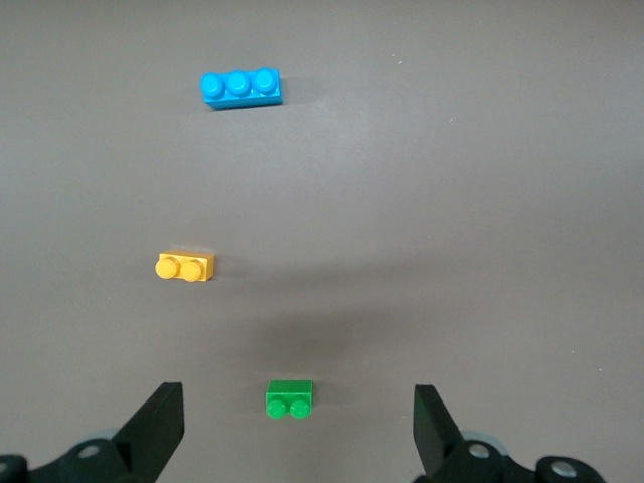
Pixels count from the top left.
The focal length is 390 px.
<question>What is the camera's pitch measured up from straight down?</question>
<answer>Approximately 8 degrees.</answer>
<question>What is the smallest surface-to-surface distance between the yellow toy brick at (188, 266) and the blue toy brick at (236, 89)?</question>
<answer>Approximately 7.2 in.</answer>
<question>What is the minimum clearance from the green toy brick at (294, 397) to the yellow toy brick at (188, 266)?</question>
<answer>Approximately 6.8 in.</answer>
